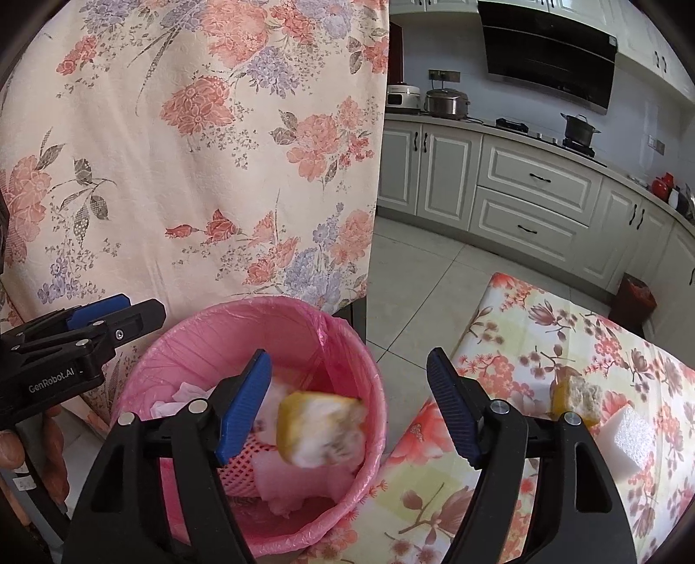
Operator: Depth of the pink plastic bag seen at (183, 347) from the viewer? Round it.
Robot: 0.24 meters.
Operator: Depth of the spot at (129, 264) from the viewer? Round it.
Robot: 0.22 meters.
Operator: Depth of the spot at (282, 164) from the viewer? Round it.
Robot: 0.34 meters.
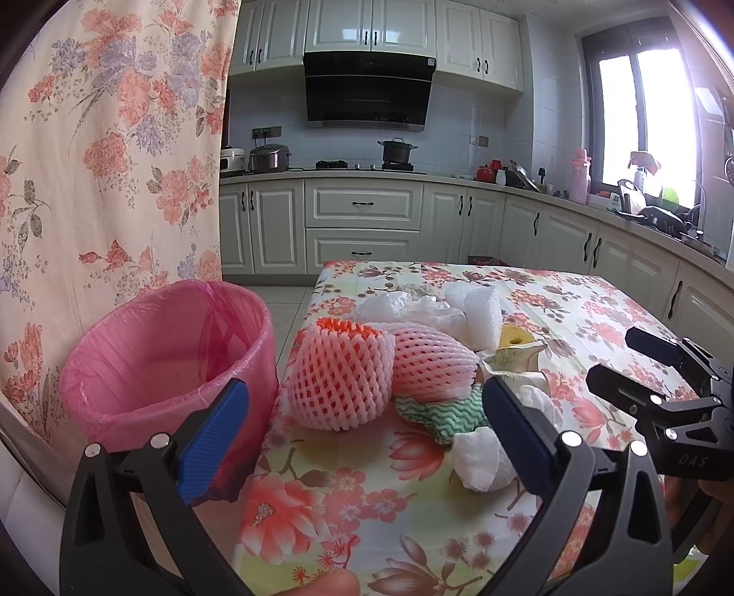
Operator: Depth of the pink-lined bin seen at (156, 353) from the viewer? Round it.
Robot: 0.31 meters.
Operator: Depth of the spot at (548, 220) from the viewer? Round it.
Robot: 1.19 meters.
Operator: Depth of the spot at (272, 206) from the viewer? Round it.
Robot: 1.66 meters.
